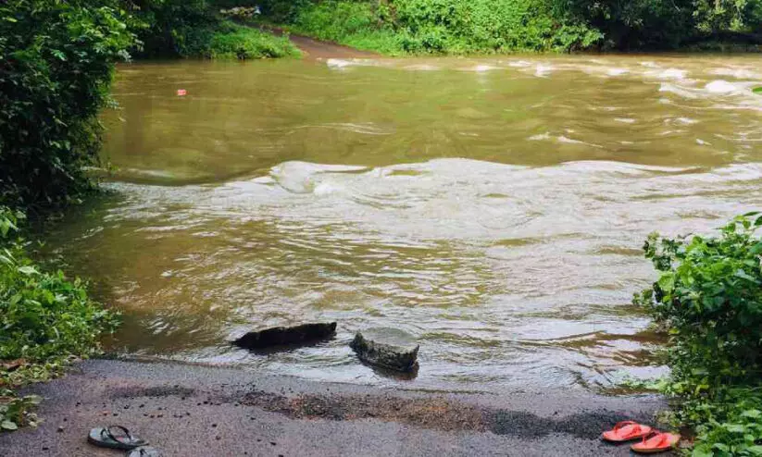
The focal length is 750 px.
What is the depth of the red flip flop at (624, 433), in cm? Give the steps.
Edges: (601, 436), (652, 427)
Real span ≈ 29.4 cm
Span in the image = √((652 - 601)² + (436 - 427)²) = 52 px
Distance from the camera = focal length · real span / span in the image = 750 · 29.4 / 52 = 424.0 cm
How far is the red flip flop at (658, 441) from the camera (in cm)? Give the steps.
Edges: (630, 447), (680, 437)
Real span ≈ 28.3 cm
Span in the image = √((680 - 630)² + (447 - 437)²) = 51 px
Distance from the camera = focal length · real span / span in the image = 750 · 28.3 / 51 = 416.2 cm
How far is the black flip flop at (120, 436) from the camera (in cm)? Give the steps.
Edges: (87, 437), (146, 443)
Real span ≈ 31.2 cm
Span in the image = √((146 - 87)² + (443 - 437)²) = 59 px
Distance from the camera = focal length · real span / span in the image = 750 · 31.2 / 59 = 396.6 cm
